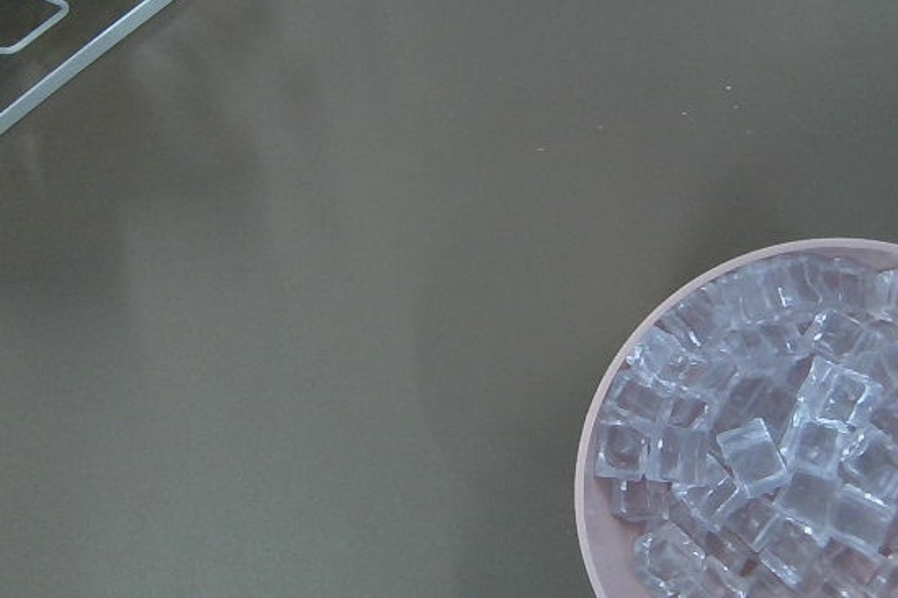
Input: I'm curious how long the glassy ice cube at pixel (749,455) is.
Output: About 0.030m.
Input: Quick check: the glassy ice cube at pixel (749,455) wider than 0.008m? Write 1 for yes and 0 for no.
Output: 1
Input: So how far away from us is the glassy ice cube at pixel (749,455) in this picture?
Output: About 0.326m.
